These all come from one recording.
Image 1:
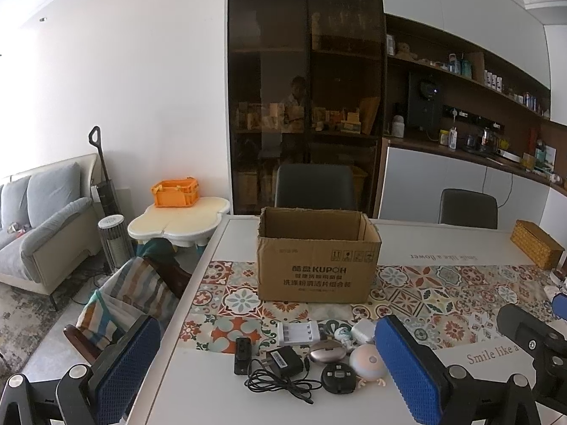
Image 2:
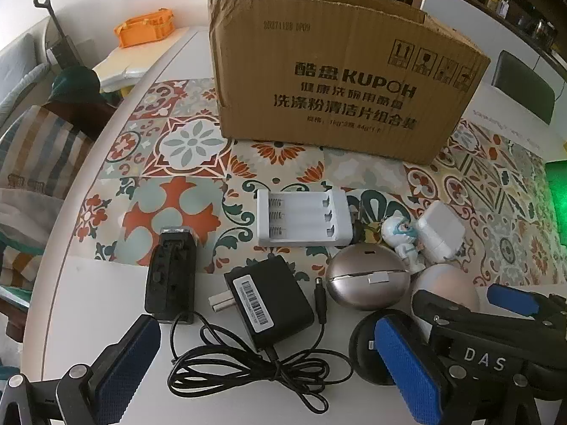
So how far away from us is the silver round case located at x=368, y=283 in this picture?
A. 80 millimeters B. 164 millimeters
B.
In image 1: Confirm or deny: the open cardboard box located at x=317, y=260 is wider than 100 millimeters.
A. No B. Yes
B.
